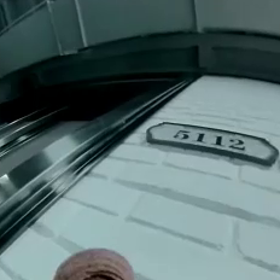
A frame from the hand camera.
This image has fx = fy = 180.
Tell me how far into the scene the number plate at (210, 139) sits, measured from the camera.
Estimated at 39.3 centimetres.
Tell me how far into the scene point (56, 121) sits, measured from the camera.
Estimated at 130.6 centimetres.
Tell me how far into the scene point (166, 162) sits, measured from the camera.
Estimated at 32.6 centimetres.
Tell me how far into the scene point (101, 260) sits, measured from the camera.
Estimated at 7.2 centimetres.
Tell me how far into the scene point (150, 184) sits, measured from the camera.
Estimated at 27.0 centimetres.
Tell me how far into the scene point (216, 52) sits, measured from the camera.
Estimated at 168.9 centimetres.
